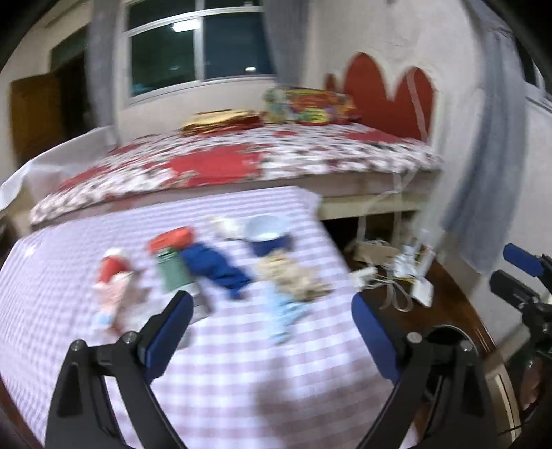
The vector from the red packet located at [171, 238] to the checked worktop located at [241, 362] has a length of 23.6 centimeters.
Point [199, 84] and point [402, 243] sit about 222.8 centimeters from each other.
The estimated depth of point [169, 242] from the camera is 33.9 centimeters.
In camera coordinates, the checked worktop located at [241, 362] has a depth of 22.5 centimeters.
